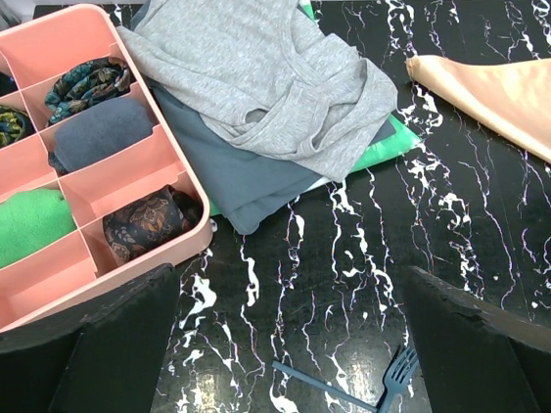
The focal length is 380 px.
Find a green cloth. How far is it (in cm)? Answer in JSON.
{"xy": [34, 217], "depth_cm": 34.0}
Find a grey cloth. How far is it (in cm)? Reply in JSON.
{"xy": [282, 90], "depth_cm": 42.7}
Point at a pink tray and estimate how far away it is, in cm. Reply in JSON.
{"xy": [77, 268], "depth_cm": 40.2}
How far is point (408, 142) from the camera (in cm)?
44.3
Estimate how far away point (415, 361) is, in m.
0.391
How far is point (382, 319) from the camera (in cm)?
40.5
